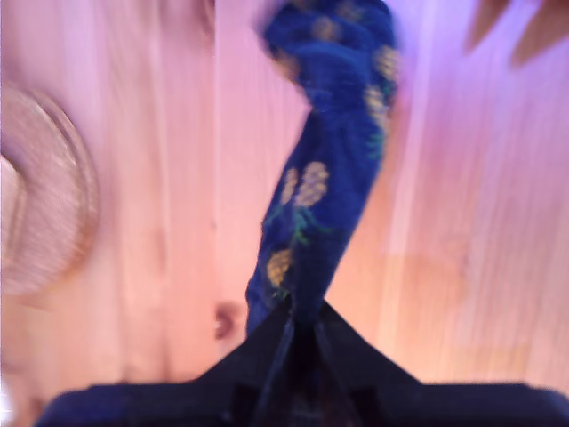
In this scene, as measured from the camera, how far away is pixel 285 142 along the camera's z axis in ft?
0.942

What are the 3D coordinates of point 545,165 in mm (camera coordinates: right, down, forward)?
(151, -32, 239)

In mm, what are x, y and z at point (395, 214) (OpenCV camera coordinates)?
(71, -2, 274)

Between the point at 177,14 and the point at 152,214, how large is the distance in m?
0.156

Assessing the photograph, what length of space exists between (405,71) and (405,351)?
7.65 inches

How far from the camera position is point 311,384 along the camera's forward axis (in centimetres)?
11.0

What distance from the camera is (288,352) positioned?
10.1 centimetres

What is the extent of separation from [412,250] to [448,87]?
0.349ft

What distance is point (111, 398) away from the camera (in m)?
0.056

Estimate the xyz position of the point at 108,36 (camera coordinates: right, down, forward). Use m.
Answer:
(-0.142, -0.141, 0.314)

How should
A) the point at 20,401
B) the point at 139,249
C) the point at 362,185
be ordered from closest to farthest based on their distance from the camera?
the point at 362,185 < the point at 139,249 < the point at 20,401

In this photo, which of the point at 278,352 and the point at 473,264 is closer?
the point at 278,352

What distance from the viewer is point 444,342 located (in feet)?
0.933

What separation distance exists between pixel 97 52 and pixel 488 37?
282mm

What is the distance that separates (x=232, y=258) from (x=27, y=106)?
20.6cm

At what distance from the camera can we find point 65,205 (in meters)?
0.331

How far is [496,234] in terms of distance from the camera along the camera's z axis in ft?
0.842

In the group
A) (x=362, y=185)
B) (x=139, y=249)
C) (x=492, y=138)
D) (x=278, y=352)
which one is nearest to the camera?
(x=278, y=352)

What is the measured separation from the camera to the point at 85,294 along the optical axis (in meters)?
0.387

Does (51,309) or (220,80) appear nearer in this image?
(220,80)

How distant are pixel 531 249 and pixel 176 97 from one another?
268 mm

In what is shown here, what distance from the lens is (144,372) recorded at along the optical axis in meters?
0.387

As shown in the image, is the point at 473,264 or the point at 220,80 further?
the point at 220,80
